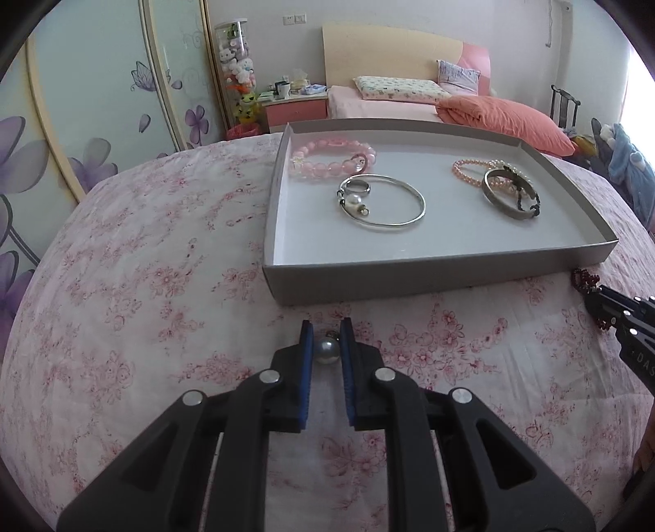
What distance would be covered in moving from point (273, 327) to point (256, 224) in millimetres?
88

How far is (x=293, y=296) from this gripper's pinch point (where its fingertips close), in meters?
0.026

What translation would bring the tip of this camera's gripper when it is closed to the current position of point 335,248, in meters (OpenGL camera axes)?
(0.006, 0.047, -0.034)

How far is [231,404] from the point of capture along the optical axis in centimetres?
6.0

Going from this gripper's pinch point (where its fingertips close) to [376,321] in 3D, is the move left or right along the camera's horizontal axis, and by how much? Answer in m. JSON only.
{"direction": "right", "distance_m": 0.027}

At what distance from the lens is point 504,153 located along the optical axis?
0.255m

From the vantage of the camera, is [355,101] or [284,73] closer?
[355,101]

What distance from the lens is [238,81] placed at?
4.677ft

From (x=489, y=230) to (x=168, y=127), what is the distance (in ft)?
5.007

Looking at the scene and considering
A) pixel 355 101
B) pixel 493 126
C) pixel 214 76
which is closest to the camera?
pixel 493 126

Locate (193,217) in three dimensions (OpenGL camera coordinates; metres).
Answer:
(-0.118, 0.044, -0.200)

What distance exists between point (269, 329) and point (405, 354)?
0.074 meters

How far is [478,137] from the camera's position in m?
0.252

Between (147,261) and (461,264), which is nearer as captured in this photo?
(461,264)

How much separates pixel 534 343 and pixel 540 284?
53mm

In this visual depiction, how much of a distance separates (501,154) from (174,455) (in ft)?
1.319

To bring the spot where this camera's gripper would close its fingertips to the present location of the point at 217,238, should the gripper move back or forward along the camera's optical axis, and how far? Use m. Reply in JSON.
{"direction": "forward", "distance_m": 0.049}

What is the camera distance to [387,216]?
7.19 inches

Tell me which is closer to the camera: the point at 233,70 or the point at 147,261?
the point at 147,261

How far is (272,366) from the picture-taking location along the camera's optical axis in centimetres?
8.4

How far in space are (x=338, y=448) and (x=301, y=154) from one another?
9.70 inches

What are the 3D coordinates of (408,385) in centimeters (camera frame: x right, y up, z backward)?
(2.5, -3.7, -6.9)

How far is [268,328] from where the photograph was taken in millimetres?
132

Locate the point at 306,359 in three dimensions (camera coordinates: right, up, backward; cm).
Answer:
(-0.7, -3.4, -8.8)

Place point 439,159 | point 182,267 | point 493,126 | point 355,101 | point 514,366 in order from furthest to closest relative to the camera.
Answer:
1. point 355,101
2. point 493,126
3. point 439,159
4. point 182,267
5. point 514,366

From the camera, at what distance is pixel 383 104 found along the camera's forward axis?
4.269 feet

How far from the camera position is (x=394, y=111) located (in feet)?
3.992
